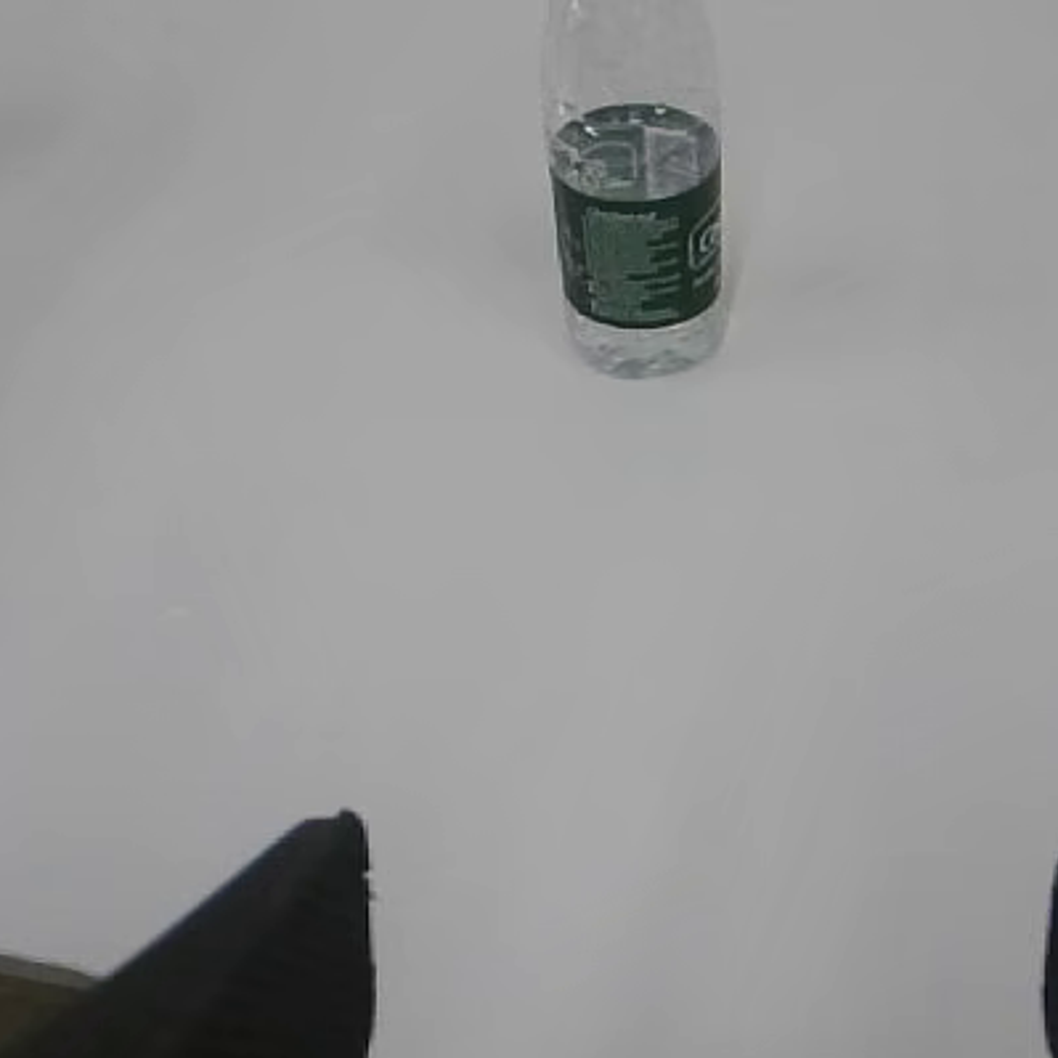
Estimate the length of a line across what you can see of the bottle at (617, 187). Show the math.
True size ≈ 5.7 cm
Edge pixels: (553, 190), (722, 184)
Apparent size = sqrt((722 - 553)^2 + (190 - 184)^2) = 169 px
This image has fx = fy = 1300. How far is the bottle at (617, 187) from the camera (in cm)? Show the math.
Depth = focal length * true size / apparent size = 1300 * 5.7 / 169 = 43.8 cm
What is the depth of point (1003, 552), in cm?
43.5
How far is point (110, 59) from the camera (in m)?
0.619
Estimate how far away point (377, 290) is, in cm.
51.8
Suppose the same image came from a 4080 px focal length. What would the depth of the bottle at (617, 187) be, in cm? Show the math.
Depth = focal length * true size / apparent size = 4080 * 5.7 / 169 = 137.6 cm
